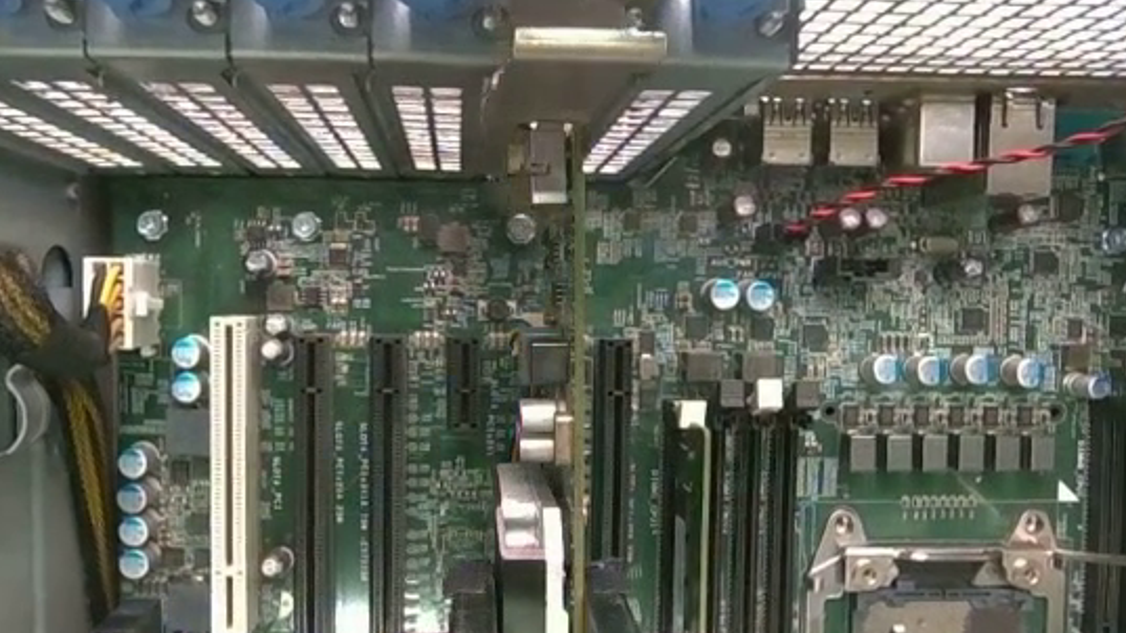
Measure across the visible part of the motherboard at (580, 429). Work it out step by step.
Actual size ≈ 27.6 cm
Edge pixels: (119, 415), (1106, 446)
Size in the image = √((1106 - 119)² + (446 - 415)²) = 987 px
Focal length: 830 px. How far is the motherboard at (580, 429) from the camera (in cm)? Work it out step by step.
Distance = focal length × actual size / size in the image = 830 × 27.6 / 987 = 23.2 cm
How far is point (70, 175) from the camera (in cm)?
21.0
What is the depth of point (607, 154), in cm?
19.1
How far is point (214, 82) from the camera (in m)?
0.129
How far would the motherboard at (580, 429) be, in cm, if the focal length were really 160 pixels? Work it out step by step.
Distance = focal length × actual size / size in the image = 160 × 27.6 / 987 = 4.5 cm
